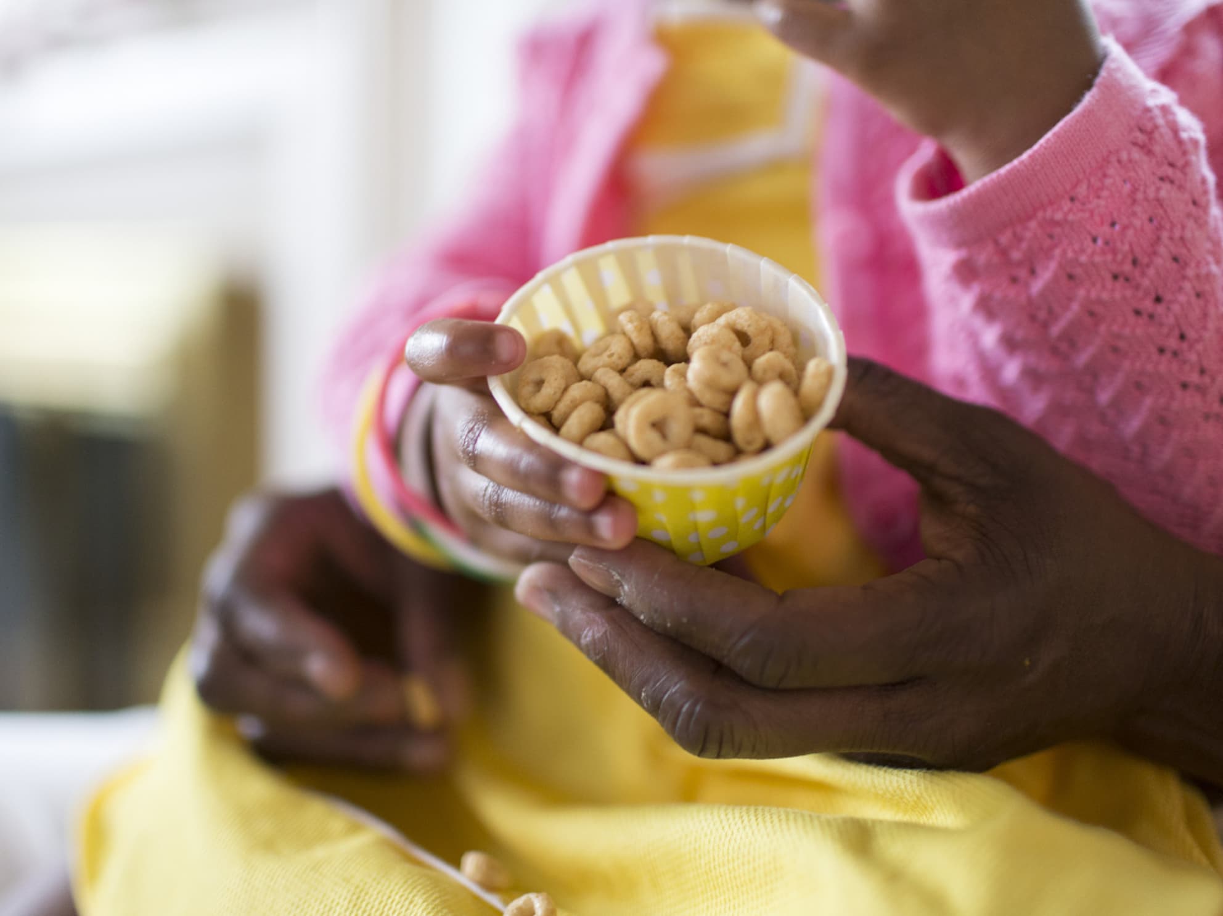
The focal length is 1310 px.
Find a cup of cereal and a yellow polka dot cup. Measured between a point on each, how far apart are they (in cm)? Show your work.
Cup of cereal: pixel (679, 383), depth ≈ 24.4 cm
Yellow polka dot cup: pixel (664, 284), depth ≈ 27.5 cm
Difference in the image plane ≈ 2.3 cm
Depth difference = 27.5 - 24.4 = 3.1 cm
Distance = √(difference in the image plane² + depth difference²) = √(2.3² + 3.1²) = 3.9 cm
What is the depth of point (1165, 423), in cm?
27.5
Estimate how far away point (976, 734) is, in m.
0.26
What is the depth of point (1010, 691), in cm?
25.4
